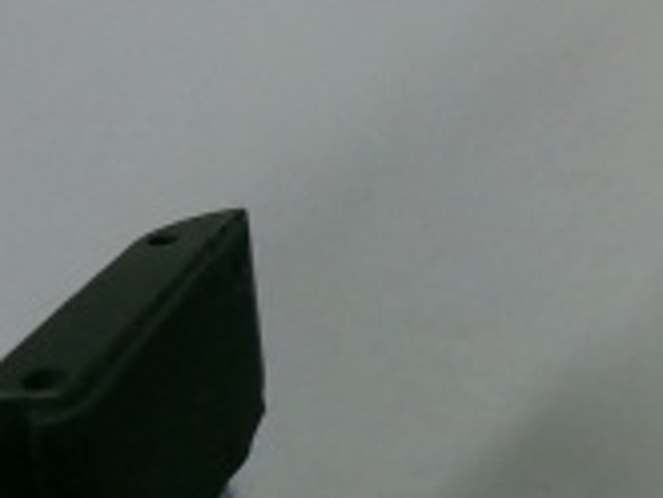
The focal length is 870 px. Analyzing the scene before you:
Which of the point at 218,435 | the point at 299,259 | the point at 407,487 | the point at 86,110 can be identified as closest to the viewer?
the point at 218,435

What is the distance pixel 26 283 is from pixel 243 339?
3.96 inches

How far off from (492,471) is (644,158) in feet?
0.215

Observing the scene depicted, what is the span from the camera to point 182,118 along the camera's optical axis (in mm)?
195

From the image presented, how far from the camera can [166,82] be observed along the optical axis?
0.660 ft

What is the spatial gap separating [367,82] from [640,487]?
0.327ft

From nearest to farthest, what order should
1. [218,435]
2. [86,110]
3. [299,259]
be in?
[218,435] → [299,259] → [86,110]

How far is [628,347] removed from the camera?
0.470 ft

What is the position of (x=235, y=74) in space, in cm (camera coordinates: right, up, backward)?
(-2.0, 3.9, -19.7)

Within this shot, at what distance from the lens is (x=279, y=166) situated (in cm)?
18.2

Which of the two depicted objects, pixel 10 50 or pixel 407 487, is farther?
pixel 10 50

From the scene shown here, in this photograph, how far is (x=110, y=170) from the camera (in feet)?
0.633

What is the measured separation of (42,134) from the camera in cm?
20.3

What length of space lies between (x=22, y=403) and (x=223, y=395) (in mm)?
25

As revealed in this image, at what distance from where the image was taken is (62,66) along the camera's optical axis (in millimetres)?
212

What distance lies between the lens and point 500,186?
165mm

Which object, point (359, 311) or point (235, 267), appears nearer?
point (235, 267)

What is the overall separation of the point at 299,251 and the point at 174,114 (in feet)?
0.155

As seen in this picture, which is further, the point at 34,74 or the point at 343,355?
the point at 34,74

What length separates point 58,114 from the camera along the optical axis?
20.5cm

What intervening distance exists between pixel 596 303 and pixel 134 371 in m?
0.095

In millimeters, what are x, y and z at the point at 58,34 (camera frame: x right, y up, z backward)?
(-62, 51, -217)

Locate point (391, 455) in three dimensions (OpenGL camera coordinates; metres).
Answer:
(0.010, -0.034, -0.147)
